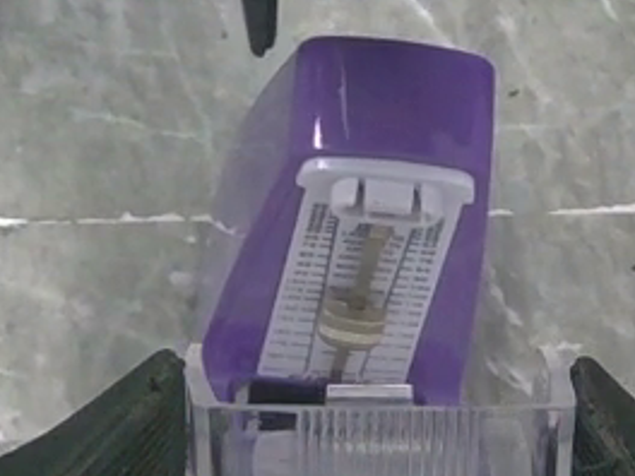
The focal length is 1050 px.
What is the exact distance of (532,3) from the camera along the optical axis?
0.429 m

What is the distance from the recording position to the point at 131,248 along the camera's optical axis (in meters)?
0.388

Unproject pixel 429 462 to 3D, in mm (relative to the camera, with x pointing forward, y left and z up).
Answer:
(133, -15, -29)

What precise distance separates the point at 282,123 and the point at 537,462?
93mm

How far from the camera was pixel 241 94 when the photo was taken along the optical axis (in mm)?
409

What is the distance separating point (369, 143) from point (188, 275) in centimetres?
20.4

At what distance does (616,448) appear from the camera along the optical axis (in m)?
0.106

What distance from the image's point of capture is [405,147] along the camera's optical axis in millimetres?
192

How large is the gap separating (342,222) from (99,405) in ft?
0.268

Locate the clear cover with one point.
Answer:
(381,462)

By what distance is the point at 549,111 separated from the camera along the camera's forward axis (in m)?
0.416

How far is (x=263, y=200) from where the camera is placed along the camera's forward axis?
0.684 feet

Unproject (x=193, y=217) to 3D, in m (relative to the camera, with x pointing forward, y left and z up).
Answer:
(0.394, 0.045, 0.007)

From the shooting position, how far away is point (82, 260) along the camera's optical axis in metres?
0.386

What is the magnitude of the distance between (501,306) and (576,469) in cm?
26.8
